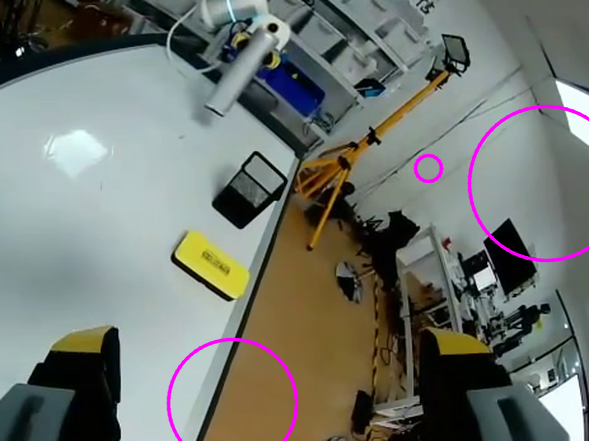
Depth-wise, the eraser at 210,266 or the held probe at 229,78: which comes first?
The eraser
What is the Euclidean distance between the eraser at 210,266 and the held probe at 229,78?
About 33.4 cm
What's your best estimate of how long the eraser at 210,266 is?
About 11.2 cm
